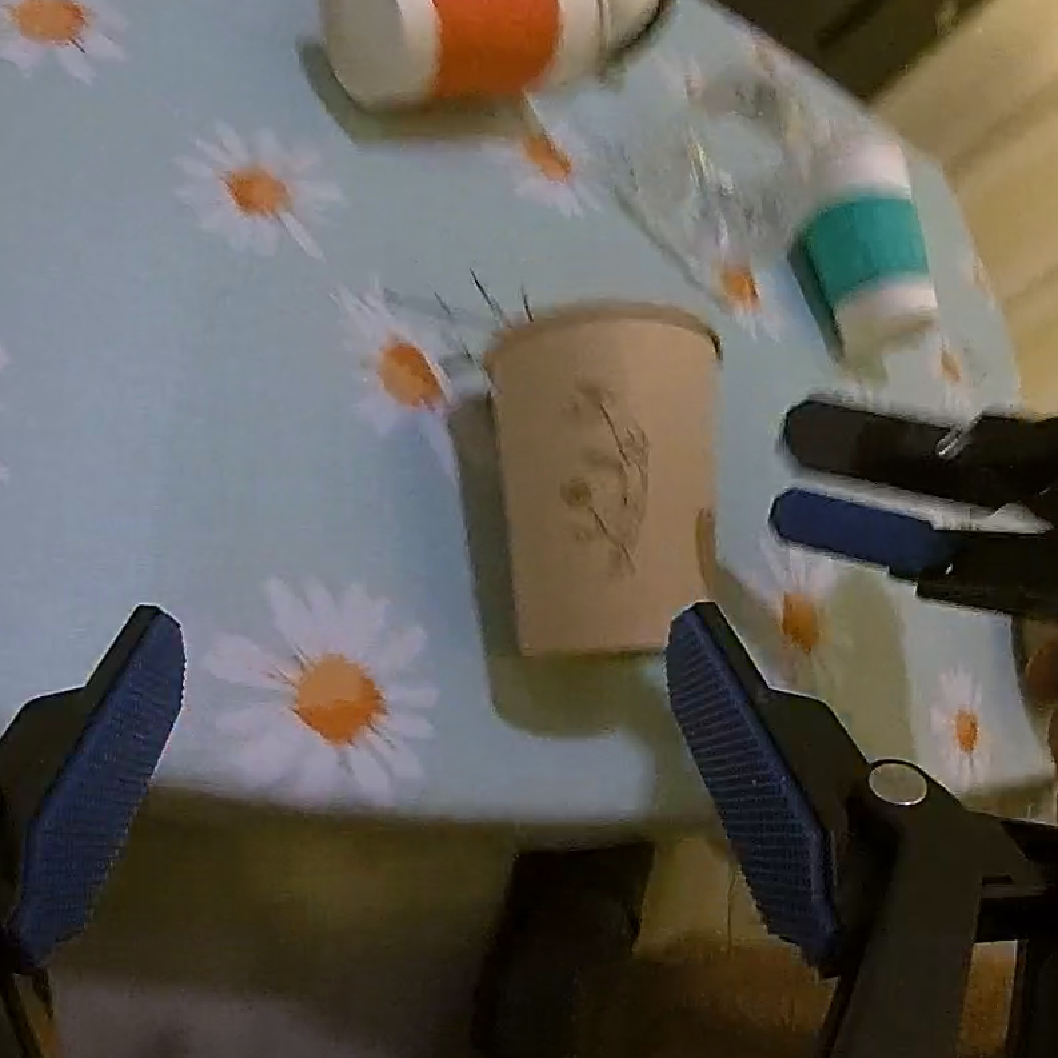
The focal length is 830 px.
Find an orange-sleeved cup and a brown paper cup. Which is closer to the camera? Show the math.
Orange-sleeved cup: pixel (482, 12), depth ≈ 26.7 cm
Brown paper cup: pixel (601, 391), depth ≈ 20.4 cm
Comparison: 20.4 < 26.7
Closer to the camera: brown paper cup
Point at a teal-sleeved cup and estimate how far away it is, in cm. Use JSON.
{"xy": [861, 240], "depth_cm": 35.5}
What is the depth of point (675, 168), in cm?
37.5
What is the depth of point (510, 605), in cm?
23.2
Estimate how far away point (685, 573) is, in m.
0.196
